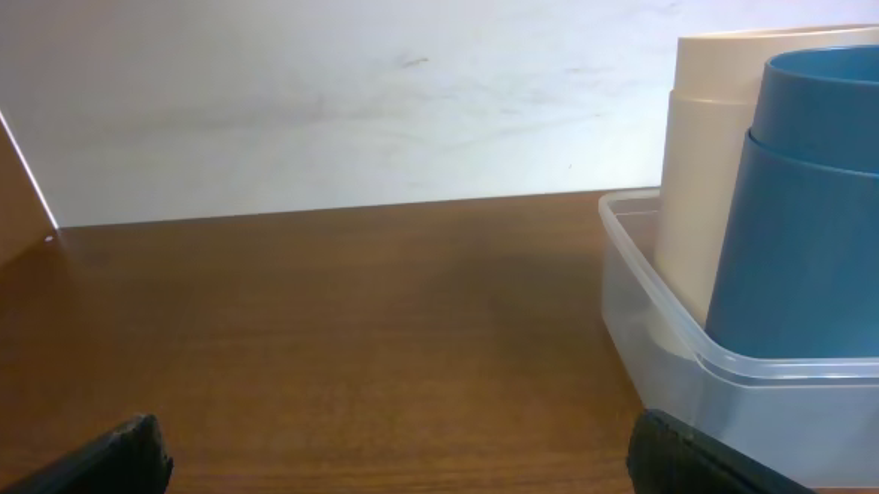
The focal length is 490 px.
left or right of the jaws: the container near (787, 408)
right
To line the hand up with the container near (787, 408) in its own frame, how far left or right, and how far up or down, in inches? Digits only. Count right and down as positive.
[7.0, 3.3]
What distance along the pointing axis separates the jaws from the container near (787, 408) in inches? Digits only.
3.9
